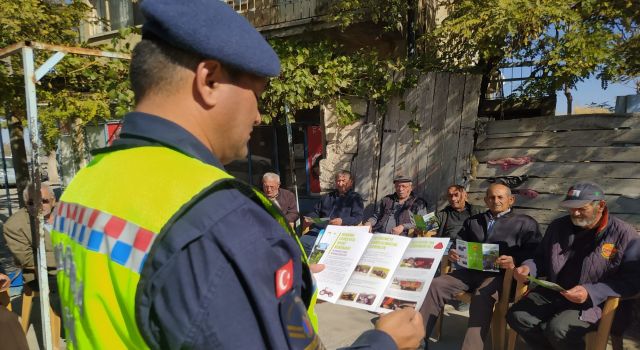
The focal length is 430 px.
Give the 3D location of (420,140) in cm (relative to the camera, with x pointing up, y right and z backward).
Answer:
(41, 121, -522)

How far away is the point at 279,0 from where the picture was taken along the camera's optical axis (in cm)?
759

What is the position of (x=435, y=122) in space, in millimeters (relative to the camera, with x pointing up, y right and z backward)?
(620, 1364, -5133)

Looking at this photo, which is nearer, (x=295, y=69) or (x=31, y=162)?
(x=31, y=162)

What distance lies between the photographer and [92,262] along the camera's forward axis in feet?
2.35

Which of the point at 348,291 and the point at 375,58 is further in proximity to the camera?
the point at 375,58

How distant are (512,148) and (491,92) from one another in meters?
1.91

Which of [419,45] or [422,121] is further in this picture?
[419,45]

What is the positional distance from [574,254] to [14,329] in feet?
12.8

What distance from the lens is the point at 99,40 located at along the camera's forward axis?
32.2ft

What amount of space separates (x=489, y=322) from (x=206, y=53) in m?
3.37

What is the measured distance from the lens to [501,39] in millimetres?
4699

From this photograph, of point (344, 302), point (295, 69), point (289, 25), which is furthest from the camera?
point (289, 25)

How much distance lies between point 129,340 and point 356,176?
505 centimetres

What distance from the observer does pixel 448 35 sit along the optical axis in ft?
17.3

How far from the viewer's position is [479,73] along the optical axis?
5.14m

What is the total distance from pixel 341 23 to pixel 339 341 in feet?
14.0

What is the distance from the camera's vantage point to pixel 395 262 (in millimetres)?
2322

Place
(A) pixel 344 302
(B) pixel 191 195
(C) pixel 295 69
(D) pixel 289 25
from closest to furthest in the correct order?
(B) pixel 191 195
(A) pixel 344 302
(C) pixel 295 69
(D) pixel 289 25

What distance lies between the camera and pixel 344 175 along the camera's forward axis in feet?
17.9

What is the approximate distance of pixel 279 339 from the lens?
64 cm

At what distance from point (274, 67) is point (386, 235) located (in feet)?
6.17

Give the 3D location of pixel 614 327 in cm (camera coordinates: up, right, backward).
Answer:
(-104, 200, -296)
